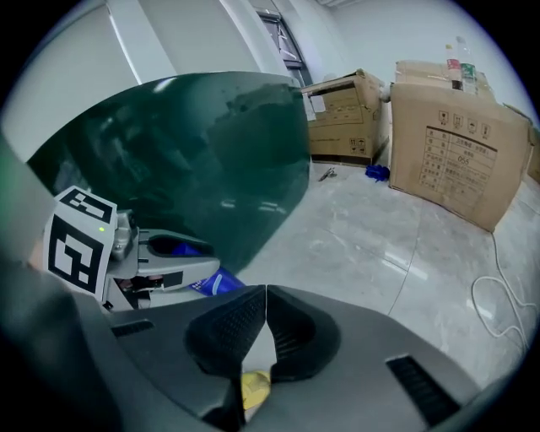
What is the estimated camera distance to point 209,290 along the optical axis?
6.06 inches

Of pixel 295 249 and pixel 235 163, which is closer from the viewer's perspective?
pixel 235 163

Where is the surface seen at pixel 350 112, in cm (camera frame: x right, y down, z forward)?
(42.5, -56.2, 48.5)

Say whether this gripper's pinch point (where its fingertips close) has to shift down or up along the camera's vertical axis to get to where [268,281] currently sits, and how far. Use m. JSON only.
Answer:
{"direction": "down", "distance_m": 0.153}

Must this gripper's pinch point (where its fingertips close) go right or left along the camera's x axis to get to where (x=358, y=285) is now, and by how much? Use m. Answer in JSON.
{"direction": "right", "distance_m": 0.250}

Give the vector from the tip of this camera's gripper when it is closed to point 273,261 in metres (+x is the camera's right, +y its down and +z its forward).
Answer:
(0.023, 0.097, 0.345)

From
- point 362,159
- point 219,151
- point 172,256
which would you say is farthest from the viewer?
point 362,159

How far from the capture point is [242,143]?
285 millimetres

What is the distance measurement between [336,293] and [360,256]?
5.38 inches

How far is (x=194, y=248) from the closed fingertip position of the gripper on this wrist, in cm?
12.5

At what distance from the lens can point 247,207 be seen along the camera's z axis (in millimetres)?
377

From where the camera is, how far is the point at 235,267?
0.43 m

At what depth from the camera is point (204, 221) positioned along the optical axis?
11.39 inches

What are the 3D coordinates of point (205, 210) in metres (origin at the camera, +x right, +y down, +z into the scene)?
(-0.150, -0.022, 0.281)

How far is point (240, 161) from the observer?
30.2 centimetres

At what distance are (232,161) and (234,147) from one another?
0.113ft

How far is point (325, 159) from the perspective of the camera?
0.83m

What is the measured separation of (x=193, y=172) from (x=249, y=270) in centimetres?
37.6

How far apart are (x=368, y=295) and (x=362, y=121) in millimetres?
773

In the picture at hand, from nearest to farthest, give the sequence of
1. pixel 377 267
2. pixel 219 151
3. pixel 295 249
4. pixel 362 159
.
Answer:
pixel 219 151
pixel 377 267
pixel 295 249
pixel 362 159

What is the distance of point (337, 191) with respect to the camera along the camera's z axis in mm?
589

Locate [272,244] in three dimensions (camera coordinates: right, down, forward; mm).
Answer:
(15, 99, 509)

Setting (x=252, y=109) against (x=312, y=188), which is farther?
(x=312, y=188)

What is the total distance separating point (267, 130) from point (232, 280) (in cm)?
37.7

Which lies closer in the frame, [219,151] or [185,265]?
[185,265]

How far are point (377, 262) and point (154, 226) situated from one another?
56.9 cm

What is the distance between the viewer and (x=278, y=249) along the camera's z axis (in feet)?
1.58
